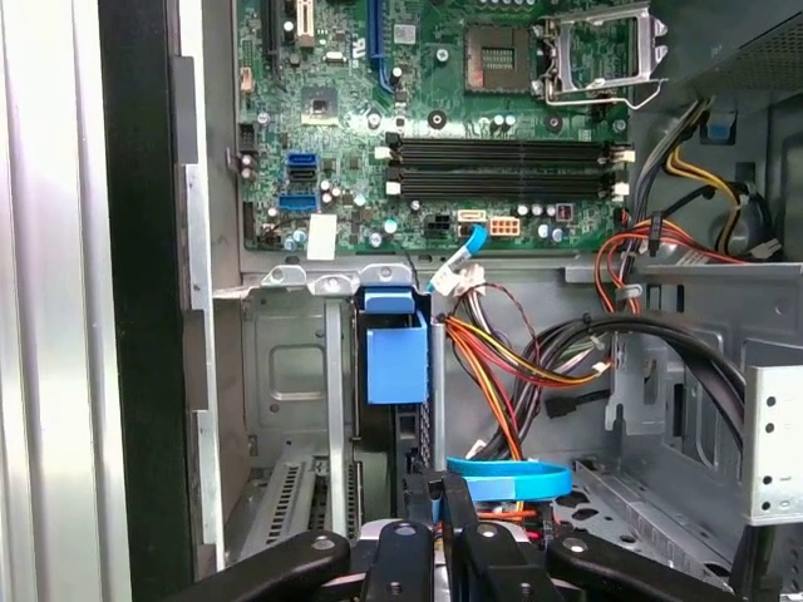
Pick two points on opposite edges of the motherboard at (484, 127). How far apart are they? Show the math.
Physical size ~ 23.9 cm
Endpoints: (237, 127), (626, 127)
Size in the image = 626 - 237 = 389 px
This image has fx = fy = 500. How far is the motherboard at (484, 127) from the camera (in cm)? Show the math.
Distance = focal length * physical size / size in the image = 500 * 23.9 / 389 = 30.7 cm
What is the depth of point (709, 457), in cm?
31.3
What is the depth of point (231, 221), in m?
0.28
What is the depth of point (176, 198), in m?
0.14
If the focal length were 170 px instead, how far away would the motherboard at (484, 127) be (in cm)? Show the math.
Distance = focal length * physical size / size in the image = 170 * 23.9 / 389 = 10.4 cm
